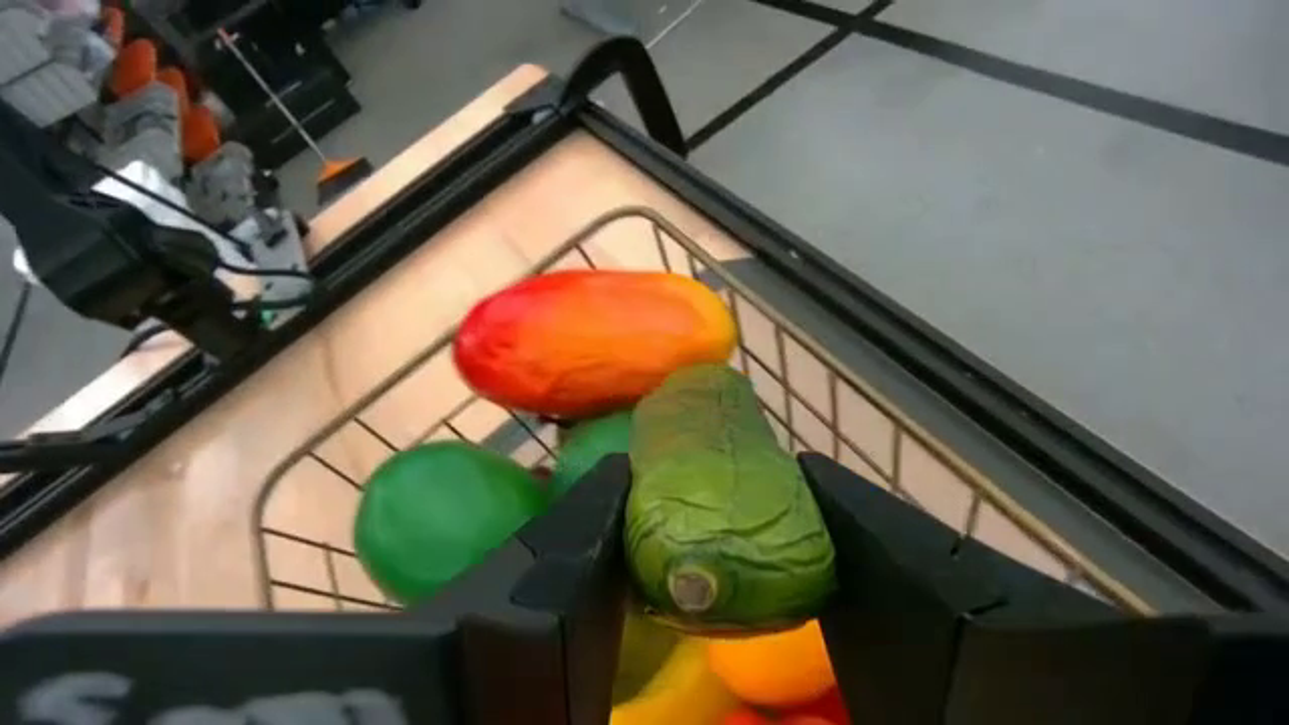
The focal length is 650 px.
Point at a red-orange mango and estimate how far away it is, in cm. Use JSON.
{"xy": [595, 337], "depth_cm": 24.0}
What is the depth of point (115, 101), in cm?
229.0
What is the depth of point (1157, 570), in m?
0.244
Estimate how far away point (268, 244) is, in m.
0.641
